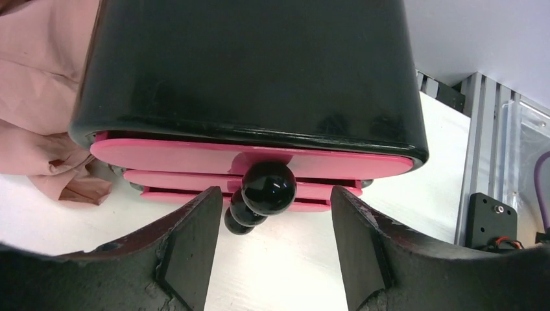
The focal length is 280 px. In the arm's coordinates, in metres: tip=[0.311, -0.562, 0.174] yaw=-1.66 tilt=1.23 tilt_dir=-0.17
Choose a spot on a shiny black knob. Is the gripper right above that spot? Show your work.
Shiny black knob: at (268, 191)
Going straight down, the gripper lands at: (275, 191)
Offset right in the picture ≈ -0.006 m
Offset up in the picture ≈ -0.002 m
Picture right, in the arm's axes = (cos(yaw), sin(yaw)) = (cos(-1.66), sin(-1.66)) = (-0.089, -0.996)
Picture up, in the arm's axes = (-sin(yaw), cos(yaw)) = (0.996, -0.089)
Move = offset right · picture right + offset up · picture up = -0.006 · (-0.089, -0.996) + (-0.002) · (0.996, -0.089) = (-0.001, 0.006) m
Target = tip + move = (0.311, -0.562) + (-0.001, 0.006) = (0.310, -0.556) m
Length of the move = √((-0.001)² + 0.006²) = 0.006 m
Lined up (within 0.02 m)? 0.006 < 0.02, so yes
